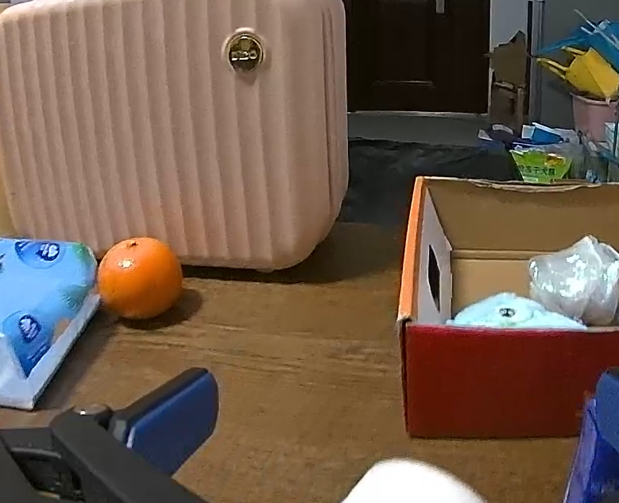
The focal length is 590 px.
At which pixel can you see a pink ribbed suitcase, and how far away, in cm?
(166, 110), 42.5 cm

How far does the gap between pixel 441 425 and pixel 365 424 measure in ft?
0.14

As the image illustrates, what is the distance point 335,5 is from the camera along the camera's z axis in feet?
1.49

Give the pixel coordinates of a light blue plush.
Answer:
(512, 313)

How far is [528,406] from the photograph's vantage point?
0.27m

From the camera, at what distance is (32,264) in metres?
0.38

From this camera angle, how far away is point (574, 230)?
17.80 inches

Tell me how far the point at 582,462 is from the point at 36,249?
1.201 feet

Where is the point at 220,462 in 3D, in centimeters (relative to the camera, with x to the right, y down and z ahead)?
(-4.8, 10.6, 28.7)

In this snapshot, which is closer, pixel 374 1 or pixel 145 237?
pixel 145 237

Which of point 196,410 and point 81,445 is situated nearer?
point 81,445

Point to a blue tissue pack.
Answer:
(3,317)

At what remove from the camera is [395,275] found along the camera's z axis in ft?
1.53

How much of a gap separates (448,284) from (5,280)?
0.31 m

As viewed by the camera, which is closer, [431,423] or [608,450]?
[608,450]

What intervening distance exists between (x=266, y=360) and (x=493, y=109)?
4.37m

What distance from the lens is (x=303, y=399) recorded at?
33.2cm

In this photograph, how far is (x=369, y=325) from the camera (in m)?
0.40

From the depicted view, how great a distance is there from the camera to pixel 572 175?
2.43 meters

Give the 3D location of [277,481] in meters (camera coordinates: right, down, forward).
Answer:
(-0.018, 0.111, 0.274)
